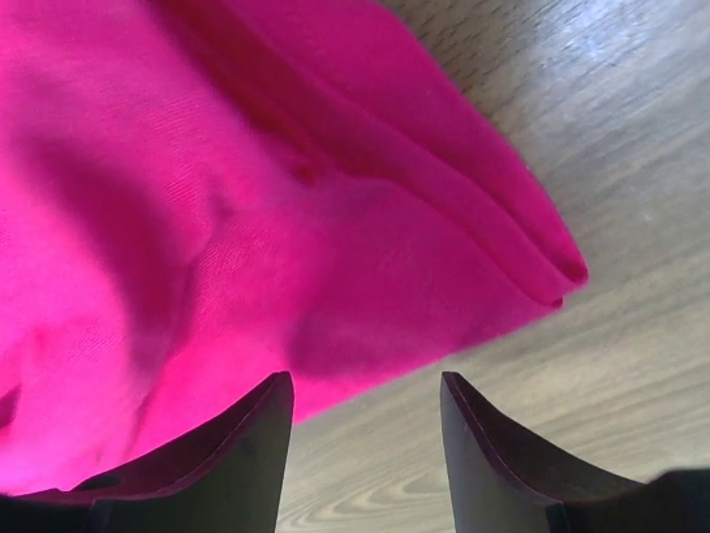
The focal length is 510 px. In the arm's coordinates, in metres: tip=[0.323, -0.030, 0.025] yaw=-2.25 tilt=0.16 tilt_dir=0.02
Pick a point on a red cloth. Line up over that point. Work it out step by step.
Red cloth: pixel (223, 192)
Going straight down, the gripper lands at: (366, 370)
Offset right in the image ≈ -0.028 m
Offset up in the image ≈ 0.061 m
Image right, in the arm's axes = (cos(yaw), sin(yaw)) = (cos(-2.25), sin(-2.25)) = (-0.628, -0.778)
Image up, in the arm's axes = (-sin(yaw), cos(yaw)) = (0.778, -0.628)
Move = offset right × image right + offset up × image up = -0.028 × (-0.628, -0.778) + 0.061 × (0.778, -0.628) = (0.065, -0.017) m
Goal = tip + move = (0.323, -0.030) + (0.065, -0.017) = (0.388, -0.047) m
Distance to move = √(0.065² + (-0.017)²) = 0.067 m
Lined up to begin with (within 0.02 m)? 0.067 ≥ 0.02, so no
